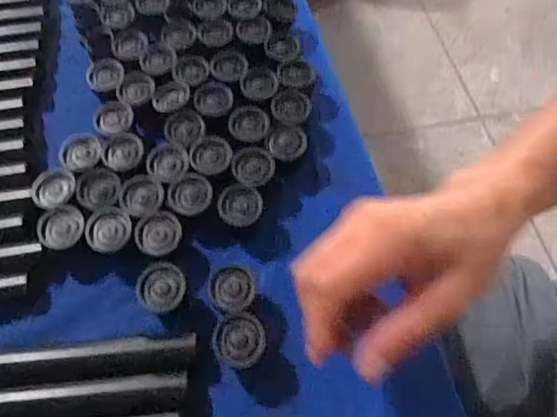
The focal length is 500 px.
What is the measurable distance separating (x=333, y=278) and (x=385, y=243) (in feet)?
0.107

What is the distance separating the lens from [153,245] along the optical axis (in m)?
0.380

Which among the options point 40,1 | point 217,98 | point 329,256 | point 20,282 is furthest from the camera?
point 40,1

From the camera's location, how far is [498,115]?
1.291 meters

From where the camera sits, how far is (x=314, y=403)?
1.185ft

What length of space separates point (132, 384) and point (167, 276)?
0.247 feet

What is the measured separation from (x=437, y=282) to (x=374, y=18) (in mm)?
1334

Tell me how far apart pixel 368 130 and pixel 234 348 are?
0.994m

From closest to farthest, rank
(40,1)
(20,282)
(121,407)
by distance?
(121,407), (20,282), (40,1)

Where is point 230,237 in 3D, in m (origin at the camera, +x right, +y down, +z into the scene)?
(-0.040, 0.023, 0.409)

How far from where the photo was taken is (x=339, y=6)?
1.433 m

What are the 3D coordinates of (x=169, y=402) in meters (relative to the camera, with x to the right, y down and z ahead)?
(-0.073, 0.129, 0.340)

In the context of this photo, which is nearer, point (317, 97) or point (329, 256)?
point (329, 256)

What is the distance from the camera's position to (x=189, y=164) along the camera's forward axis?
16.07 inches

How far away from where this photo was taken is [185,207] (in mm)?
392

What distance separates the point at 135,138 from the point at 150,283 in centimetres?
13.1

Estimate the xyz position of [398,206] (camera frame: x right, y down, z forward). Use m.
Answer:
(0.068, -0.002, 0.288)

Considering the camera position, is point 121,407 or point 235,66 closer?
point 121,407

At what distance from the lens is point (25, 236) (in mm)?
391

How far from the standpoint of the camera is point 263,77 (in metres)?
0.449

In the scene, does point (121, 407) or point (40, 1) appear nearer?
point (121, 407)

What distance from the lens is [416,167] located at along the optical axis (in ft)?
3.972

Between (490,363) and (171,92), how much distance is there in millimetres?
365
